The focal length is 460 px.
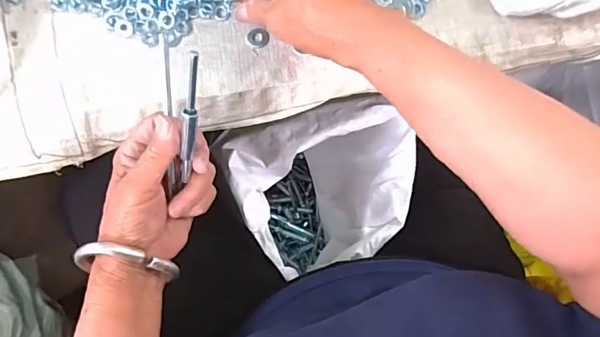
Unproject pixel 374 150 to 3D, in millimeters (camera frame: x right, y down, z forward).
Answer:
(97, -23, 598)

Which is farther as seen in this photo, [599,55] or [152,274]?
[599,55]

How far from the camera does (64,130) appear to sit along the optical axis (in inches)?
14.87

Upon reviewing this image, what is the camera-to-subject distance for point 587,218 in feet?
0.862

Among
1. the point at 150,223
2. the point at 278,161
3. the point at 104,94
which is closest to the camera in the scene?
the point at 150,223

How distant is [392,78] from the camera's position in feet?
1.033

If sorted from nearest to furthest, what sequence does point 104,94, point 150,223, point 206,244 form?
point 150,223 < point 104,94 < point 206,244

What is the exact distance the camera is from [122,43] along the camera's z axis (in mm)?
399

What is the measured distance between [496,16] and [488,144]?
0.206 metres

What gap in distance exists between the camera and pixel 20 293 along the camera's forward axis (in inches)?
20.95

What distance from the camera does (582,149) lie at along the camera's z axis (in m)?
0.265

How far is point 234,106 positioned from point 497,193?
0.229m

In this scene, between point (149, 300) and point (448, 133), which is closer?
point (448, 133)

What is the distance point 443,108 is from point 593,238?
114 mm

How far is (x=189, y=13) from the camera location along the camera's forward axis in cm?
41.2

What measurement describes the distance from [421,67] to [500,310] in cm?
16.0

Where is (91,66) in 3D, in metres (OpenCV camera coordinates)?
(-0.179, -0.088, 0.390)

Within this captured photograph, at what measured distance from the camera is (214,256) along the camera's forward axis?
1.405ft

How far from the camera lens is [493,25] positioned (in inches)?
16.95

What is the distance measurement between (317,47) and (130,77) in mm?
172

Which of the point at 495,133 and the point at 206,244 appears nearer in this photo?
the point at 495,133

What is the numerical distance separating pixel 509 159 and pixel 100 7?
1.162ft

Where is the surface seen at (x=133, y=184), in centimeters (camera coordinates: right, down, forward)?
(-12.4, 1.2, 33.9)
